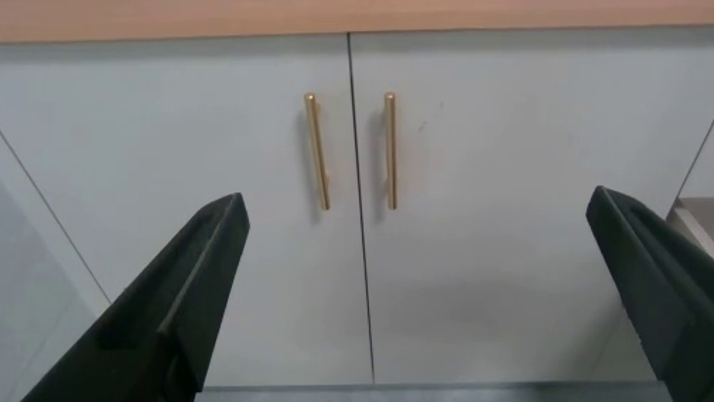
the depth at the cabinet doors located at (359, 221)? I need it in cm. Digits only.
58.4
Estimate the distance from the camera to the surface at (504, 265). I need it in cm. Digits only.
62.3
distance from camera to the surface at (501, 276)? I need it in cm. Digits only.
63.8
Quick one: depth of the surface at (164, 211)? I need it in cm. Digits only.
59.0
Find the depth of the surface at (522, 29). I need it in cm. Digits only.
41.8
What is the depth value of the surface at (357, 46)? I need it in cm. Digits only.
44.6
